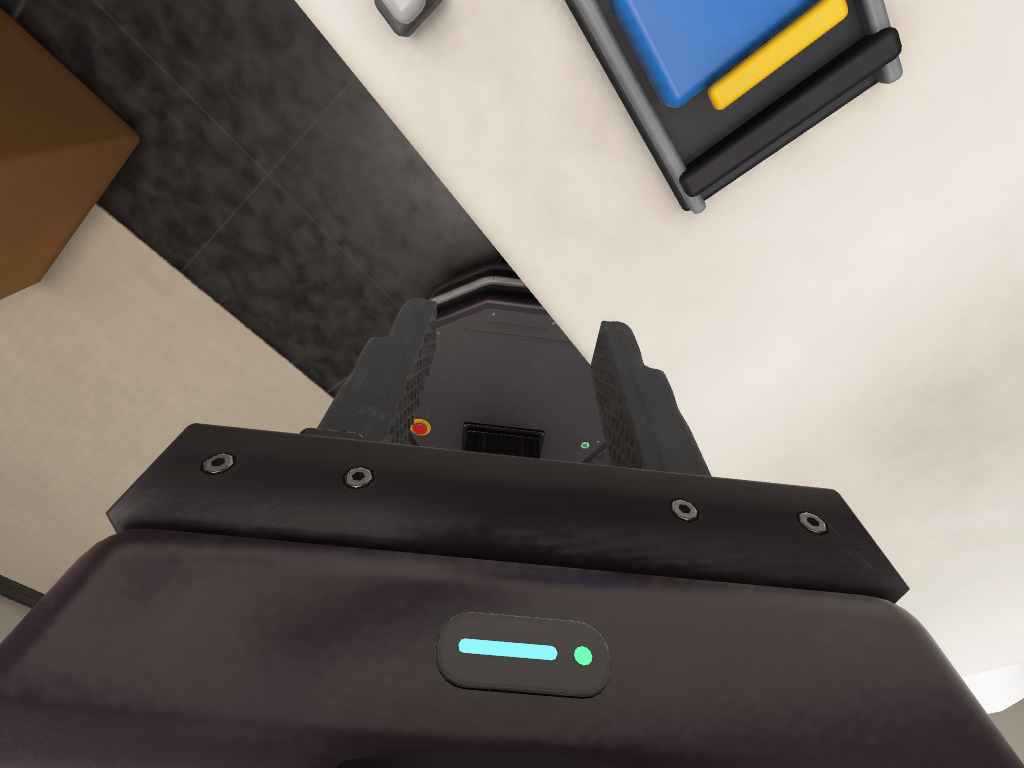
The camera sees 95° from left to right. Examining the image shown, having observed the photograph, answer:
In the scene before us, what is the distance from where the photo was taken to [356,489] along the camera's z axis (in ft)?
0.226

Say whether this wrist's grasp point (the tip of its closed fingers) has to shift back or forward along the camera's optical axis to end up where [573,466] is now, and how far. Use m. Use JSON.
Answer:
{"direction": "back", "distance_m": 0.085}

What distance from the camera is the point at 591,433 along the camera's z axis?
1.039 meters

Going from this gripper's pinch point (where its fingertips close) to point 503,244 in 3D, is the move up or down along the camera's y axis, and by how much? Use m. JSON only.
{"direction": "up", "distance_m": 0.077}

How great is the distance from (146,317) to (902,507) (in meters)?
1.529

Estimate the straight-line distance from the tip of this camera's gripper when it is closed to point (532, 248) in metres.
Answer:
0.166

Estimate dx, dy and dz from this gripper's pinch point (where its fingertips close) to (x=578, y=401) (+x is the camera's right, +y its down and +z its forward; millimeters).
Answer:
(139, 54, 827)

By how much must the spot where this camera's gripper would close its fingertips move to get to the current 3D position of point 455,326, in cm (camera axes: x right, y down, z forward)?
(-11.0, -9.4, 73.5)

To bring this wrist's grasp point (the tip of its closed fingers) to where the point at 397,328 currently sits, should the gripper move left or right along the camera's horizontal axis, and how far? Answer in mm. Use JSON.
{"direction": "left", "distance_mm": 35}

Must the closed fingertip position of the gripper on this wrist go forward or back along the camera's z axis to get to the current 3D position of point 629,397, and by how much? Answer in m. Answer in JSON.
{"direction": "back", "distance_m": 0.042}

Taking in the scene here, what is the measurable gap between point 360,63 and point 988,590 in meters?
0.768

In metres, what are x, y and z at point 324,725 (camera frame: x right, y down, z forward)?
(-0.018, 0.032, 0.044)

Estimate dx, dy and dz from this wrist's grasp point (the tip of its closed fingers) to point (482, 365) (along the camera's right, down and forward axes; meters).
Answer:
(-0.061, -0.021, 0.784)

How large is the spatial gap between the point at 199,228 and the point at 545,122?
1.105 meters

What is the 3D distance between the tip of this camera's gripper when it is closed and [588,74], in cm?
18.3

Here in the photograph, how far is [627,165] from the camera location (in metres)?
0.281

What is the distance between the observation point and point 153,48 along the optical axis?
0.877 m

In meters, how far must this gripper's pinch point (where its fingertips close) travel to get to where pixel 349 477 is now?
0.101

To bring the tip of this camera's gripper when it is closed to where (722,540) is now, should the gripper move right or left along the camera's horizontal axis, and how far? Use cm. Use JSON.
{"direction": "right", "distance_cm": 3.0}

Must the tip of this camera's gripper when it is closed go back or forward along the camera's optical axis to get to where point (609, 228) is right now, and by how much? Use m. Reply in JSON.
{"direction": "forward", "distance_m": 0.139}
